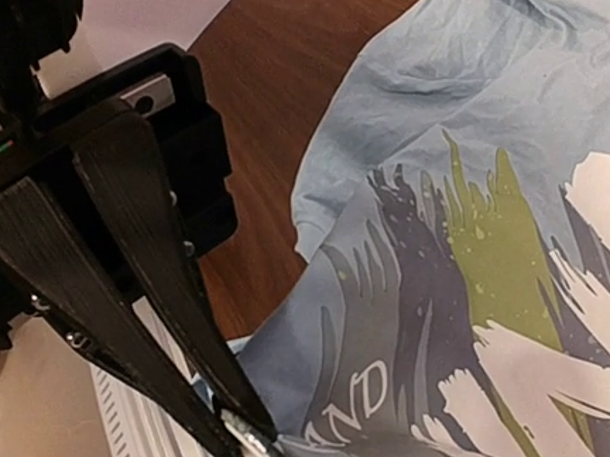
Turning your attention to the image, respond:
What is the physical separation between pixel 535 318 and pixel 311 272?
0.13m

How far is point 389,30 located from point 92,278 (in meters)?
0.30

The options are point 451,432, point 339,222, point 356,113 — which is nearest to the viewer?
point 451,432

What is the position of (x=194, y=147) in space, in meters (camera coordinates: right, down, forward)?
(-0.034, -0.025, 0.145)

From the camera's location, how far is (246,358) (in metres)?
0.27

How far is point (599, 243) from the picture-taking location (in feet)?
0.65

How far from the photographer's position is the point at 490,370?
0.21m

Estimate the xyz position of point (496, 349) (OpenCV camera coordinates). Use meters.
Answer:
(0.090, 0.056, 0.208)

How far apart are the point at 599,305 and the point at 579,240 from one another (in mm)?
34

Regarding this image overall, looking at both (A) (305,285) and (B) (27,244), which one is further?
(A) (305,285)

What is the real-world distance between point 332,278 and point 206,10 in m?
0.44

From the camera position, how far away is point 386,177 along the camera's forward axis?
28.3 centimetres

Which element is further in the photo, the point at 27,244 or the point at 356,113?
the point at 356,113

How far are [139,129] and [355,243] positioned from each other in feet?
0.59

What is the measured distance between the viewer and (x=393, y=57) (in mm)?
316

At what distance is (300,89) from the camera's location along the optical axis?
38.3cm

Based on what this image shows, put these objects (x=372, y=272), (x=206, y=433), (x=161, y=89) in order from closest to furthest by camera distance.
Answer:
(x=206, y=433)
(x=161, y=89)
(x=372, y=272)

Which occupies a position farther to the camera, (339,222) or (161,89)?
(339,222)

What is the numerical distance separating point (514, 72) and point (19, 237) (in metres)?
0.27

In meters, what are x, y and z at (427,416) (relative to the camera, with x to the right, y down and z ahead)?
(0.058, 0.090, 0.213)

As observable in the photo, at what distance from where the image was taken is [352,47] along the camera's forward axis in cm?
36.3

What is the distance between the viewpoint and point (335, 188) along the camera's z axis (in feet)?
0.99

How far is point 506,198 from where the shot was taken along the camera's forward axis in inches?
9.19
